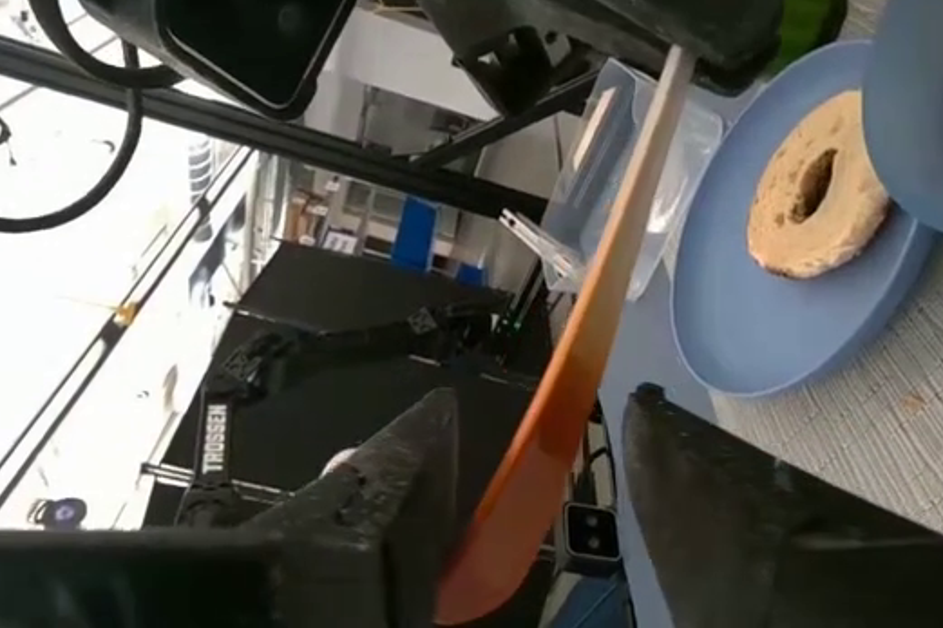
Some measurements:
Operator: If we only count the gripper's forward direction, how far is the bagel at (817,214) from the fingertips, in cm? Leave out the unit.
Robot: 18.9
Operator: In a straight line, how far is the blue bowl at (922,87) from the fingertips, in cm? Leave out the unit.
Robot: 21.1
Operator: The bagel at (817,214) — left of the gripper or not?
Robot: no
